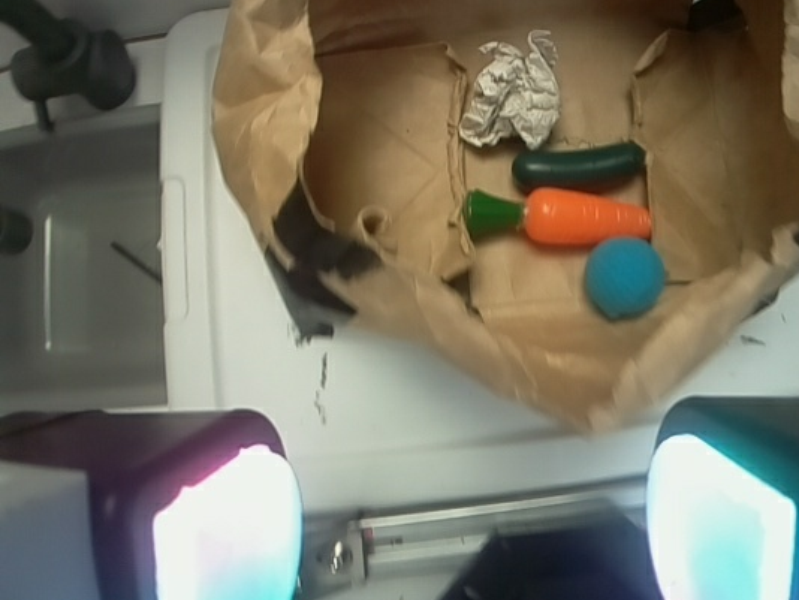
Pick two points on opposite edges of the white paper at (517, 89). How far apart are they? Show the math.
Physical span ≈ 4.2 cm
Edges: (473, 89), (557, 89)
Span in the image = 557 − 473 = 84 px
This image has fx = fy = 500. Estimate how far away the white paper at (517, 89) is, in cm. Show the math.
Distance from the camera = focal length × physical span ÷ span in the image = 500 × 4.2 ÷ 84 = 25.0 cm
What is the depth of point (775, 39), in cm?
19.3
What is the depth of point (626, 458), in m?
0.26
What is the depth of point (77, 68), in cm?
25.6
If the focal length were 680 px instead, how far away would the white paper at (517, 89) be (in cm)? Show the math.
Distance from the camera = focal length × physical span ÷ span in the image = 680 × 4.2 ÷ 84 = 34.0 cm
